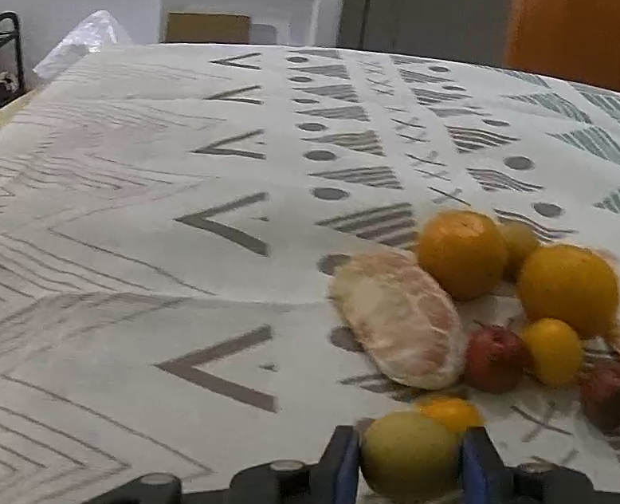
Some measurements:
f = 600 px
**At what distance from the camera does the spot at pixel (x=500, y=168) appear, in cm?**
About 35.0 centimetres.

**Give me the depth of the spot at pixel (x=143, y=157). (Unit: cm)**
About 33.1 centimetres.

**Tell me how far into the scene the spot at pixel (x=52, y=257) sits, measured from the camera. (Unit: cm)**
About 25.3 centimetres.

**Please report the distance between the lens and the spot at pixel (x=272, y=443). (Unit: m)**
About 0.184 metres.

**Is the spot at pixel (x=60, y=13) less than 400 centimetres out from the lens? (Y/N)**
Y.

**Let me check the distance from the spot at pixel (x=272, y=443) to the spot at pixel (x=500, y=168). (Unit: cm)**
About 23.8 centimetres.

